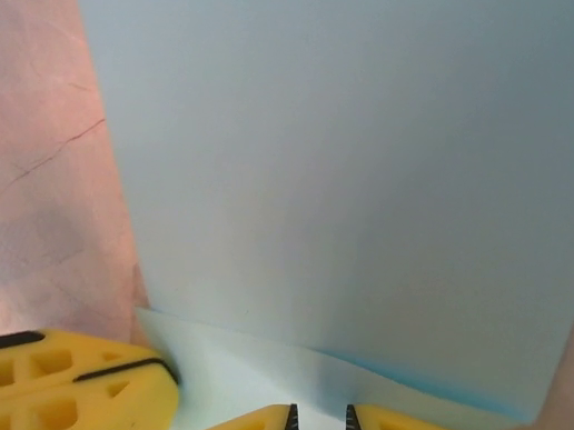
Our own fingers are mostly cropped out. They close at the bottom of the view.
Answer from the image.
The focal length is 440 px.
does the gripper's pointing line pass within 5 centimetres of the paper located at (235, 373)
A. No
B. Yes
B

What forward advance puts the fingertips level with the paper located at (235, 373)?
2.1 centimetres.

